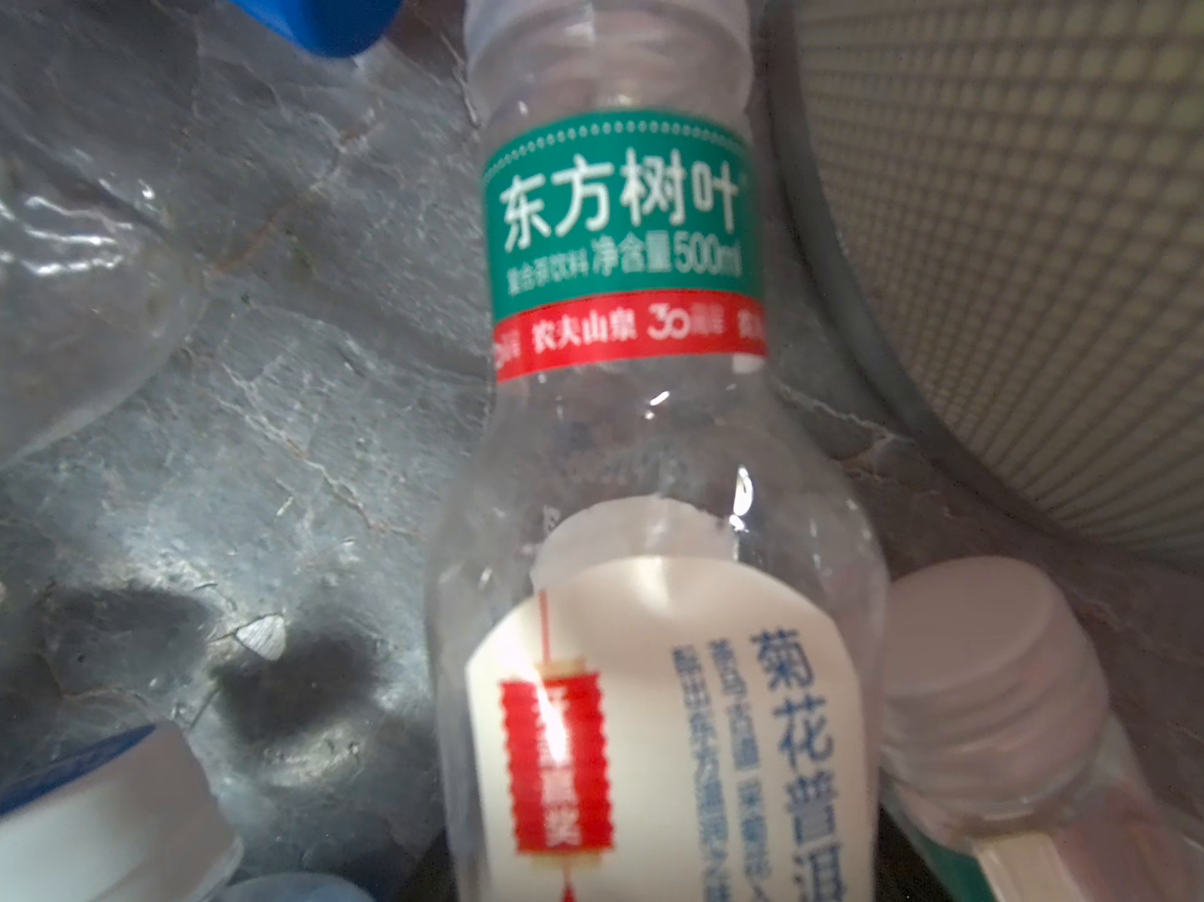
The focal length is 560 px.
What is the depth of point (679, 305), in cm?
6.6
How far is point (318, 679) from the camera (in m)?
0.11
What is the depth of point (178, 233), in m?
0.11
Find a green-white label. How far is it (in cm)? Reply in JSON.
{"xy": [617, 195], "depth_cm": 6.5}
